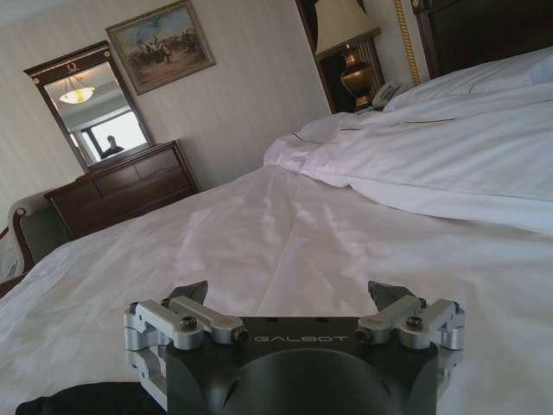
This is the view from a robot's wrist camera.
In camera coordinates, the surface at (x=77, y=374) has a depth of 18.5in.
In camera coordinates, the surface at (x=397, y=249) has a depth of 18.1in.
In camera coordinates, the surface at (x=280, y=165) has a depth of 51.4in.
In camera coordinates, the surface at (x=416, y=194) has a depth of 20.6in.
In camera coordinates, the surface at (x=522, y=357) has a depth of 10.1in.
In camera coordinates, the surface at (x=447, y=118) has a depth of 24.3in.
